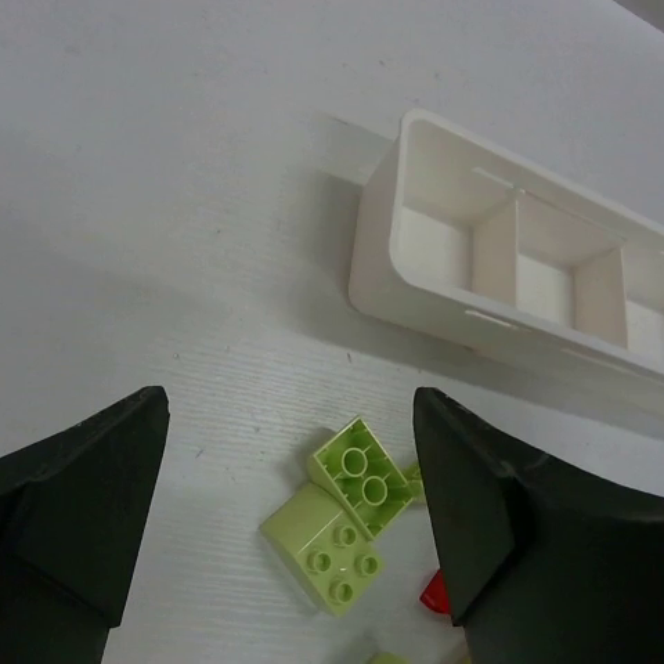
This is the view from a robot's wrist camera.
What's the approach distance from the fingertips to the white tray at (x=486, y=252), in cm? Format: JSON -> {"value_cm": 16.1}
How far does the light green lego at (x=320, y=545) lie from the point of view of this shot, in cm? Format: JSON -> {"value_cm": 23.1}
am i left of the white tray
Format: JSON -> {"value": true}
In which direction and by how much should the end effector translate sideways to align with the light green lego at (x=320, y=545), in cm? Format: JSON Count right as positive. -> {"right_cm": 0.6}
